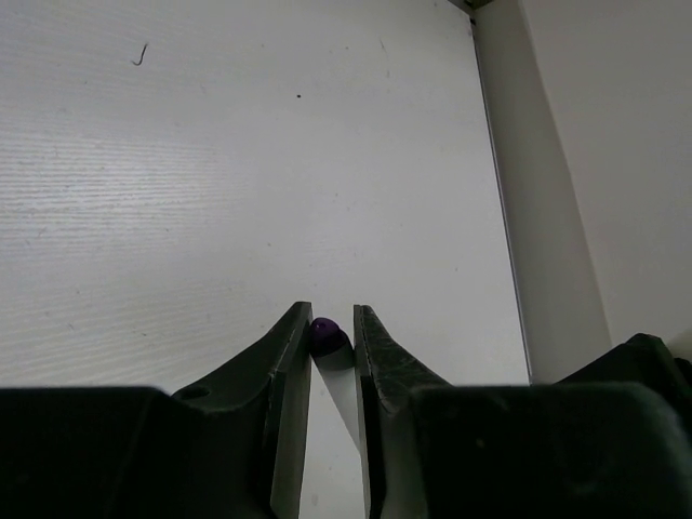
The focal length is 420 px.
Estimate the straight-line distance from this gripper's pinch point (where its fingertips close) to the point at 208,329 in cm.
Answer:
16.6

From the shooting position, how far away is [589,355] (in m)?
0.687

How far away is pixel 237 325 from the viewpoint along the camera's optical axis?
0.304 m

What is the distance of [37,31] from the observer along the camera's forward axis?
0.232m

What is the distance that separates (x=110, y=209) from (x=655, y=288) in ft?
2.278

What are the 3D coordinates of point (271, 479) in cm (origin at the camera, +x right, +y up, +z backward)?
(-1.2, -3.3, -6.5)

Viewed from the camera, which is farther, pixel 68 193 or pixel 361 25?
pixel 361 25

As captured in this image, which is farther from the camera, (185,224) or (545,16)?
(545,16)

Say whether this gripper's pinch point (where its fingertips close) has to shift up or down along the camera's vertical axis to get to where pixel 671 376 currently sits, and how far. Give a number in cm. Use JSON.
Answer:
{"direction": "down", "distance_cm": 2.4}

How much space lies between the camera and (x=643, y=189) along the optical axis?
60.0cm

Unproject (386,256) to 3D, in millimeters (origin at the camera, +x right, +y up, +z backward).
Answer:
(39, 9, -441)

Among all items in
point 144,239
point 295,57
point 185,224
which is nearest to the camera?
point 144,239

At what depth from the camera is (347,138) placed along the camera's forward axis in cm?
41.5

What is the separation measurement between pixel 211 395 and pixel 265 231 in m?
0.267

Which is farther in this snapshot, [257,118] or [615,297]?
[615,297]

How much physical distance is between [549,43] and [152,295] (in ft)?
2.185

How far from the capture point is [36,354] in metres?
0.216

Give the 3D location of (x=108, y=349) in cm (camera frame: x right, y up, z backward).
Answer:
(-13.8, -4.8, -24.1)

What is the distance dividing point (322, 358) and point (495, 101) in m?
0.695

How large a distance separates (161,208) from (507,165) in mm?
615

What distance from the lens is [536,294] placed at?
723 mm

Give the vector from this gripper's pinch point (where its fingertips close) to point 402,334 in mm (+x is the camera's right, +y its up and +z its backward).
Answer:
(62, -56, -297)

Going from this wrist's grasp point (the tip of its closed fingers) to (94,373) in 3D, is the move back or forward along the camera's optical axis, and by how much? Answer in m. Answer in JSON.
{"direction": "forward", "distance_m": 0.084}

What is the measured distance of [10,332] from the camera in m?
0.209

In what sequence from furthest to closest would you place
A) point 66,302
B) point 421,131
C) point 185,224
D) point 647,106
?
point 647,106, point 421,131, point 185,224, point 66,302

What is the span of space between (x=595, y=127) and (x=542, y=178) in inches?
4.10

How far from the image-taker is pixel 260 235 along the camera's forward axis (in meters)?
0.327
